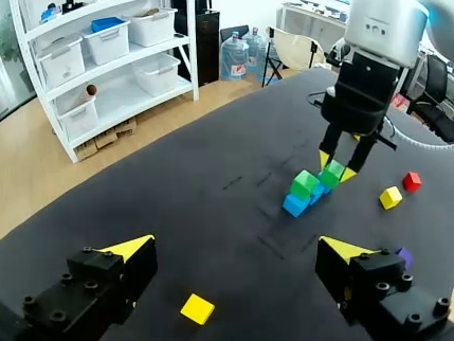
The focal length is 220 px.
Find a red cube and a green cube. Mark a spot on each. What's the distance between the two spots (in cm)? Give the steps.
Red cube: at (412, 182), depth: about 36.3 cm
Green cube: at (304, 184), depth: about 31.5 cm
Gap in the image plane: about 27.5 cm
Depth gap = 36.3 - 31.5 = 4.8 cm
Total distance = sqrt(gap in the image plane^2 + depth gap^2) = sqrt(27.5^2 + 4.8^2) = 27.9 cm
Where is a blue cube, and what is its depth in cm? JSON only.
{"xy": [294, 205], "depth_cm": 33.2}
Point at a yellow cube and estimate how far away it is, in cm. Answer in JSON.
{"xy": [198, 309], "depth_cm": 21.7}
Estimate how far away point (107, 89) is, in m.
1.60
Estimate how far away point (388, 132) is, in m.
0.51
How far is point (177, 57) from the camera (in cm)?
174.6
